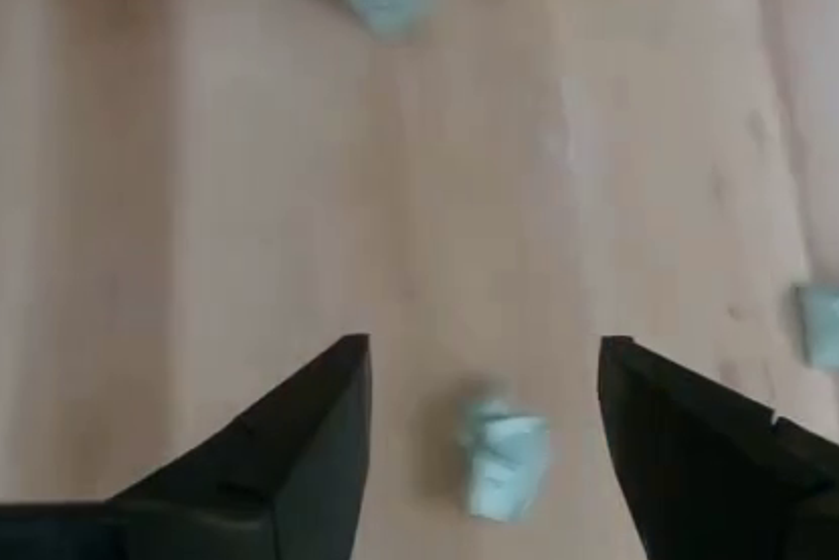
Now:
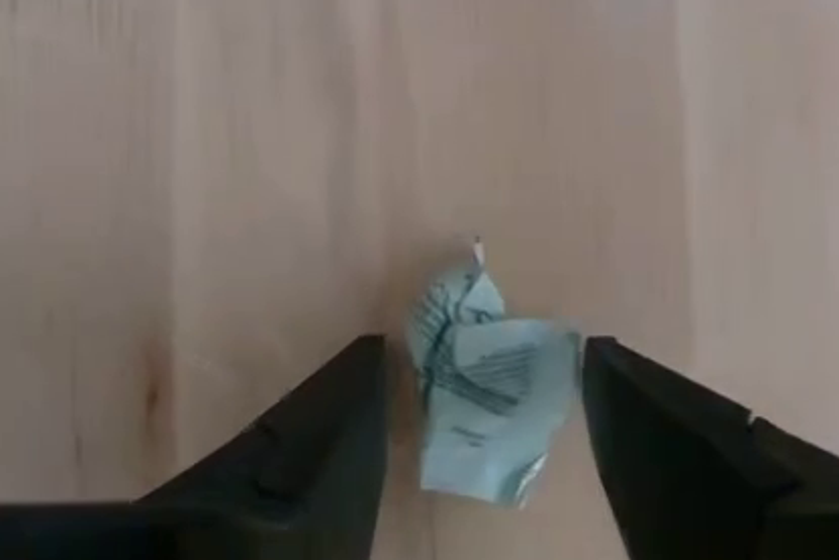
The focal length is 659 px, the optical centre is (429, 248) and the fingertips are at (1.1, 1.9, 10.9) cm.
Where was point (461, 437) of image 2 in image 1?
[491, 483]
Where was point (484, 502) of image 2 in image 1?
[501, 522]
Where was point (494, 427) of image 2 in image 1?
[508, 477]
